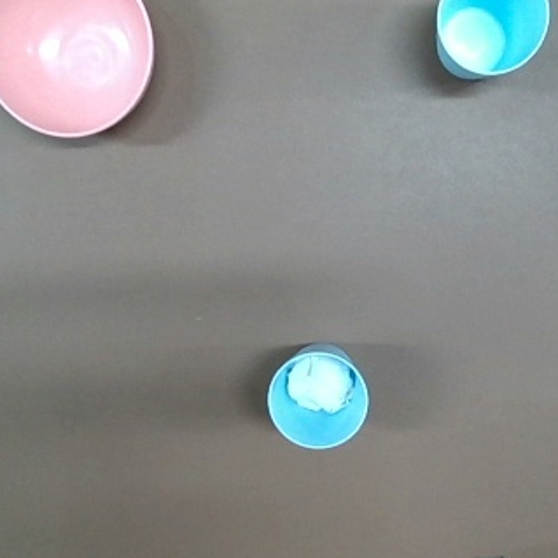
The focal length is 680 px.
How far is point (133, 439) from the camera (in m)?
0.608
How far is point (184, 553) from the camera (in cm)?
62.7
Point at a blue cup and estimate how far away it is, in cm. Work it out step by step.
Position in the image: (495, 13)
Edges: (438, 19), (548, 19)
Apparent size = 548 - 438 = 110 px
Real size: about 8.2 cm
Depth = focal length * real size / apparent size = 680 * 8.2 / 110 = 50.7 cm
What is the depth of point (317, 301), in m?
0.578
